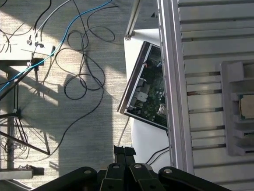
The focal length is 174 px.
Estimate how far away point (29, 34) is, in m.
1.213
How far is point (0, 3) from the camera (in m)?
1.219
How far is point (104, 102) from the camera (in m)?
1.210
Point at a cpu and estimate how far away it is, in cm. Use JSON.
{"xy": [248, 106], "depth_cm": 35.9}
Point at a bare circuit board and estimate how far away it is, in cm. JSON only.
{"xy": [146, 94], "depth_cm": 100.0}
